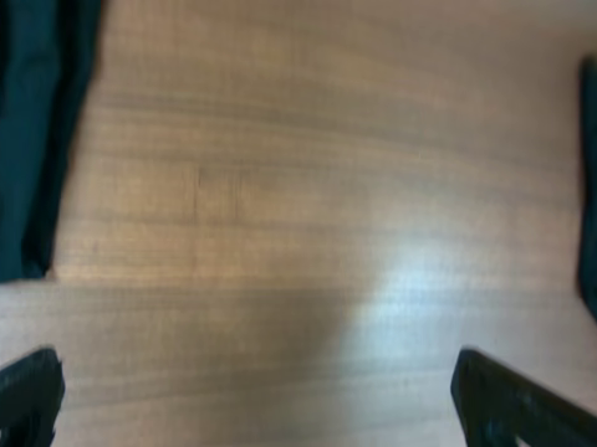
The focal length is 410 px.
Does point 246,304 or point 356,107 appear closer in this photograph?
point 246,304

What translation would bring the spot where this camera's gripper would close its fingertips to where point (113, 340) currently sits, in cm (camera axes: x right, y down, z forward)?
(-12.4, 5.1, 18.6)

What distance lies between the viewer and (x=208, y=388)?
12.00 inches

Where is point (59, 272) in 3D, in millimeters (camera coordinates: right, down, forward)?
(-171, 35, 272)

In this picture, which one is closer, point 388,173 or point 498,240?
point 388,173

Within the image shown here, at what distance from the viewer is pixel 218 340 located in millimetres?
315

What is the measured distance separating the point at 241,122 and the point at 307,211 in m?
0.100

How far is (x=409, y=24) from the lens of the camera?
0.478 meters

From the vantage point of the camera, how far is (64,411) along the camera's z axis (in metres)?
0.259

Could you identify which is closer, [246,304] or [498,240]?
[246,304]

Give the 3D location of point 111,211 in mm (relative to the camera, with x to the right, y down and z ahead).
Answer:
(-143, -9, 296)

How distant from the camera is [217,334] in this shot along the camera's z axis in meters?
0.315

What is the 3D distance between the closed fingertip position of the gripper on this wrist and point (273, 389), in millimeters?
255

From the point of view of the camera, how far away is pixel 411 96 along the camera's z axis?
458 millimetres

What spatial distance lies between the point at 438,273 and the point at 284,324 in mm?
180

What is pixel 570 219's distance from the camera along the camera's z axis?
54.2cm

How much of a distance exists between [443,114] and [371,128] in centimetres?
10.6

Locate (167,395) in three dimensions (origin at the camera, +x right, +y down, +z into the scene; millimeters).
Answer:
(-98, 128, 290)

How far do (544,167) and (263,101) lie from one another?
1.256 ft

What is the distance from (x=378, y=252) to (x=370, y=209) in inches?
1.70

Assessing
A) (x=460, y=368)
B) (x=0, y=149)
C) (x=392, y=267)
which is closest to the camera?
(x=460, y=368)

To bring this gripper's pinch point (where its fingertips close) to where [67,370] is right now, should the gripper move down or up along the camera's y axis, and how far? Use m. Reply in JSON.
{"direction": "down", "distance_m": 0.068}

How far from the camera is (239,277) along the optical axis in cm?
33.2

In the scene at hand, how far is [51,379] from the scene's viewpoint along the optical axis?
0.280 ft

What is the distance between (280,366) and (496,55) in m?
0.475

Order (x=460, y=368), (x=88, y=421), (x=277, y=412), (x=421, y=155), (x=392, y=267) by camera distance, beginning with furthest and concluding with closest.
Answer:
(x=421, y=155) > (x=392, y=267) > (x=277, y=412) > (x=88, y=421) > (x=460, y=368)

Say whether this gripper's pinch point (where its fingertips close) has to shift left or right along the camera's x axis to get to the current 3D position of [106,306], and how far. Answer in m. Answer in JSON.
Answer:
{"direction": "left", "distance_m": 0.131}
